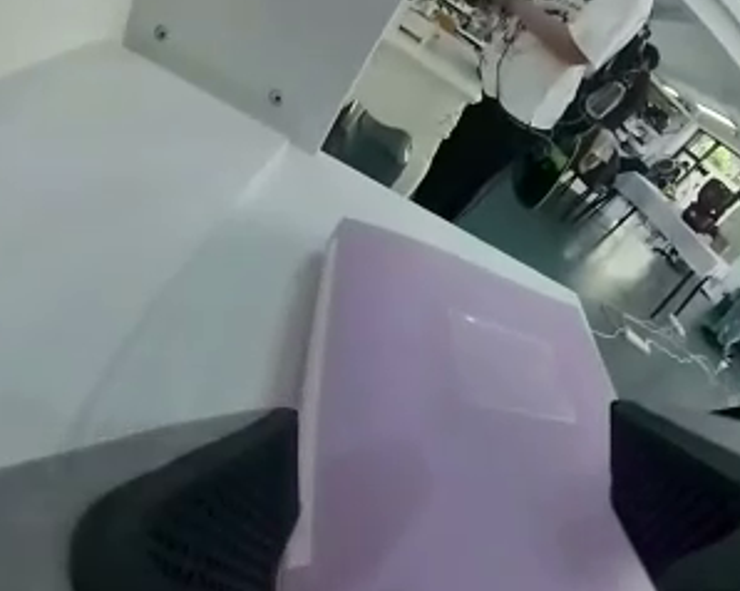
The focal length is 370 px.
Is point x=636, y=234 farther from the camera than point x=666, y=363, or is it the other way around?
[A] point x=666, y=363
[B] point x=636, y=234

[B] point x=636, y=234

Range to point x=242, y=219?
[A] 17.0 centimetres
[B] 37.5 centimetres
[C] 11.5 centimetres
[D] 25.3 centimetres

[D] 25.3 centimetres

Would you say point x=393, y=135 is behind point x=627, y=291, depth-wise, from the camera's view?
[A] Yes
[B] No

[B] No

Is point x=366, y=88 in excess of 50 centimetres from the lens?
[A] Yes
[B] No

[A] Yes

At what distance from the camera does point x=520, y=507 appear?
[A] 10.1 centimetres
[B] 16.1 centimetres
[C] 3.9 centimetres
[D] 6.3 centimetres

[B] 16.1 centimetres

